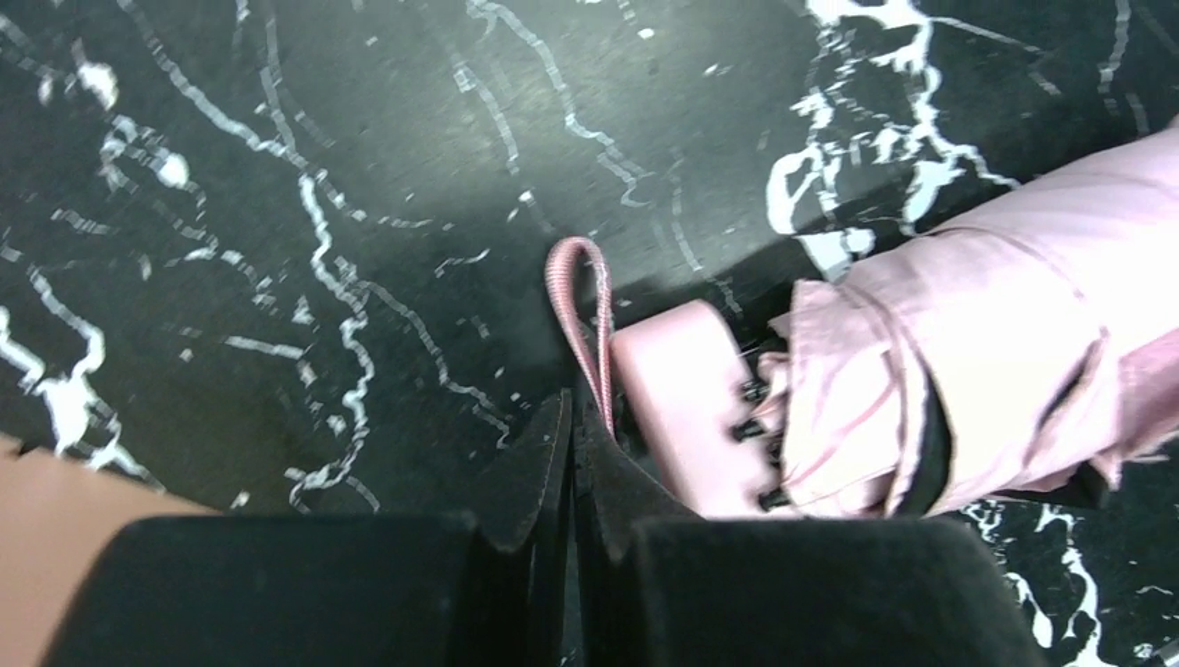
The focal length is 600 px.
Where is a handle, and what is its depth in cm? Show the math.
Position in the image: (687, 396)
Edges: (645, 441), (741, 400)
Span in the image = sqrt((741 - 645)**2 + (441 - 400)**2) = 104 px
True span ~ 2.2 cm
Depth = focal length * true span / span in the image = 600 * 2.2 / 104 = 12.7 cm
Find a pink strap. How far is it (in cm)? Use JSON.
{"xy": [584, 307], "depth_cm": 15.4}
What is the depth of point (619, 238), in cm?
15.1
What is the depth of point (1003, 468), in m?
0.114
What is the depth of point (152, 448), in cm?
14.8
